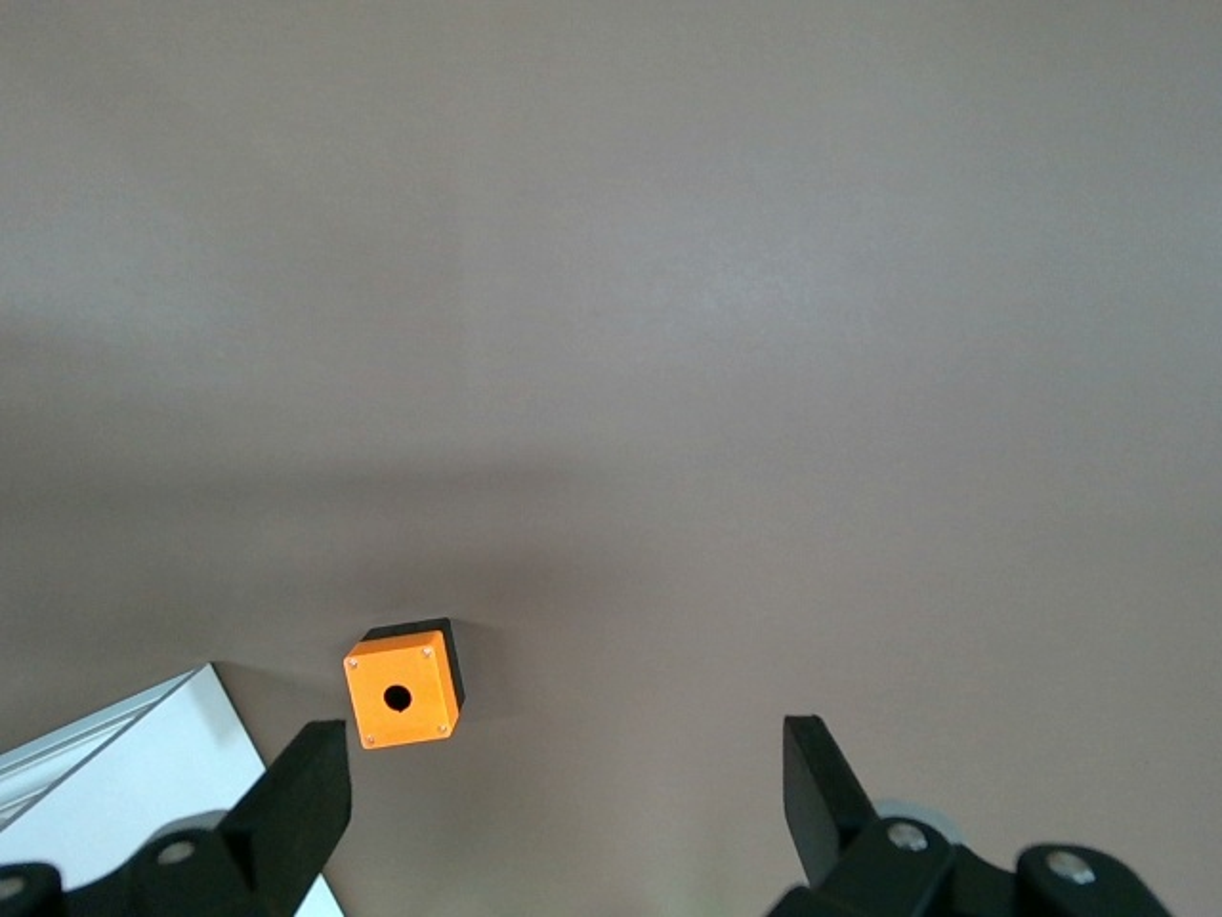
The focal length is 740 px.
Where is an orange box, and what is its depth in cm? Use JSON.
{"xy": [405, 682], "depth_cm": 57.6}
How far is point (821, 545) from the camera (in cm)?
62.5
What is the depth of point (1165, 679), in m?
0.643
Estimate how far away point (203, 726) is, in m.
0.592
